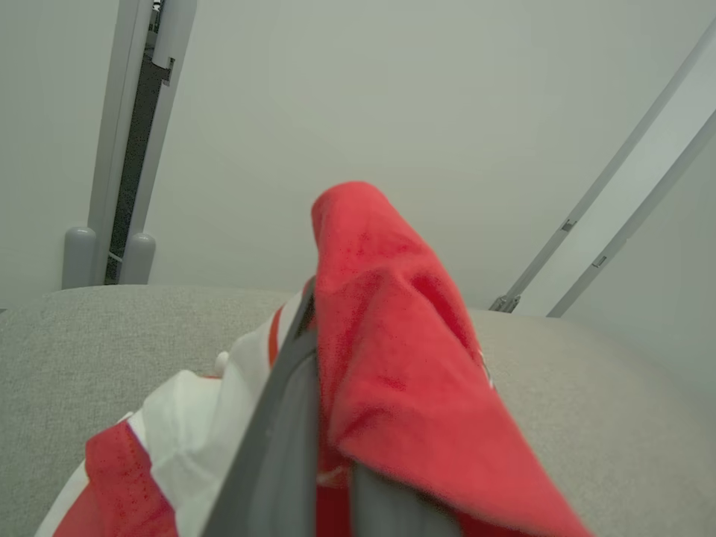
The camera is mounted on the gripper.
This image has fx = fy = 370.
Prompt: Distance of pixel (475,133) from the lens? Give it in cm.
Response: Roughly 71.3 centimeters

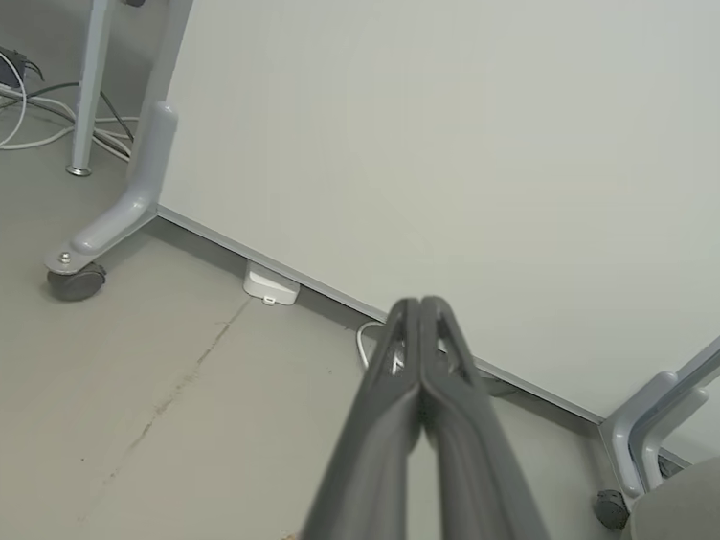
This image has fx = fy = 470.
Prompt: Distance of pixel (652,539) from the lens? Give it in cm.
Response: Roughly 57.7 centimeters

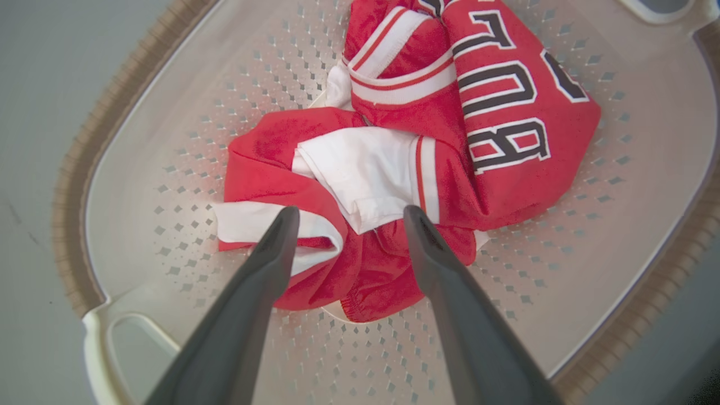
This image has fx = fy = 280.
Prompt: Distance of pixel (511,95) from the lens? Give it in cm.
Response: Roughly 15.4 centimeters

